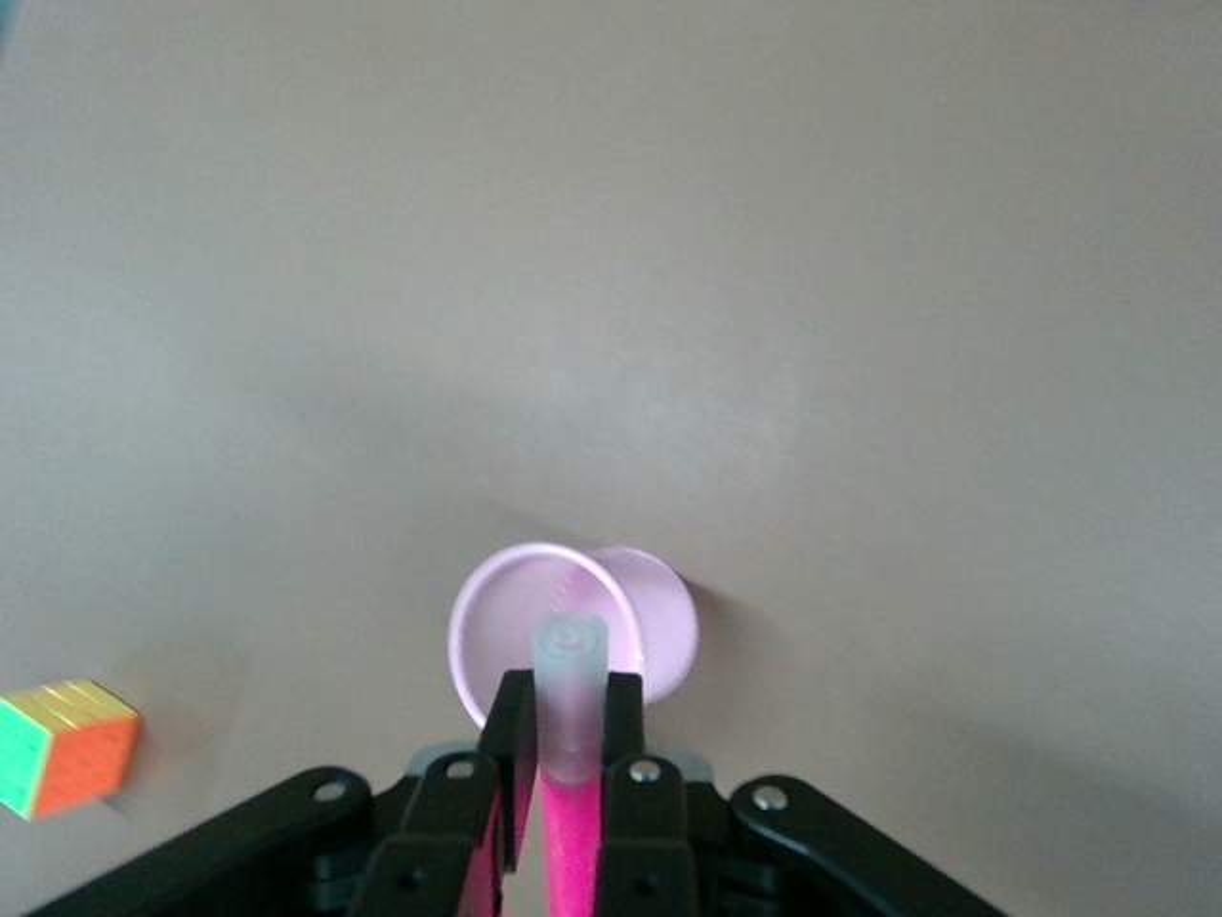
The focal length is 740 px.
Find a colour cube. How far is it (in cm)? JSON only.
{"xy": [65, 734], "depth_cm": 47.5}
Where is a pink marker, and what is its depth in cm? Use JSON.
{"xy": [569, 640], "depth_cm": 14.8}
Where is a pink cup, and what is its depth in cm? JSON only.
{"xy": [524, 583], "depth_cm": 34.8}
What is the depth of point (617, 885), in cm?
8.6
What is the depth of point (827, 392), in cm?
36.6
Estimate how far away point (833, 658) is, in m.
0.357
